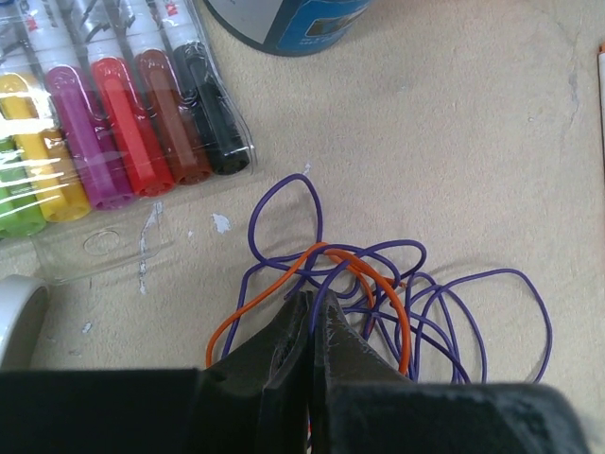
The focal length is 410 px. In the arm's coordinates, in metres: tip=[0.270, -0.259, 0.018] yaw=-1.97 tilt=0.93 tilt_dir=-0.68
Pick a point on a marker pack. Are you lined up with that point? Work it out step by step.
Marker pack: pixel (87, 120)
Spot straight below the gripper: (309, 297)
Offset right in the image ≈ -0.073 m
Offset up in the image ≈ 0.054 m
Image right, in the arm's axes = (cos(yaw), sin(yaw)) = (cos(-1.97), sin(-1.97)) = (-0.389, -0.921)
Image up, in the arm's axes = (-sin(yaw), cos(yaw)) = (0.921, -0.389)
Move = offset right × image right + offset up × image up = -0.073 × (-0.389, -0.921) + 0.054 × (0.921, -0.389) = (0.078, 0.046) m
Goal = tip + move = (0.270, -0.259) + (0.078, 0.046) = (0.348, -0.213) m
Distance to move = √(0.078² + 0.046²) = 0.091 m
Lined up (within 0.02 m)? 0.091 ≥ 0.02, so no
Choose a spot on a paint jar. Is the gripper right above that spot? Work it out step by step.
Paint jar: pixel (285, 27)
Spot straight below the gripper: (309, 297)
Offset right in the image ≈ -0.018 m
Offset up in the image ≈ 0.088 m
Image right, in the arm's axes = (cos(yaw), sin(yaw)) = (cos(-1.97), sin(-1.97)) = (-0.389, -0.921)
Image up, in the arm's axes = (-sin(yaw), cos(yaw)) = (0.921, -0.389)
Move = offset right × image right + offset up × image up = -0.018 × (-0.389, -0.921) + 0.088 × (0.921, -0.389) = (0.088, -0.018) m
Goal = tip + move = (0.270, -0.259) + (0.088, -0.018) = (0.358, -0.277) m
Distance to move = √(0.088² + (-0.018)²) = 0.090 m
Lined up (within 0.02 m)? 0.090 ≥ 0.02, so no
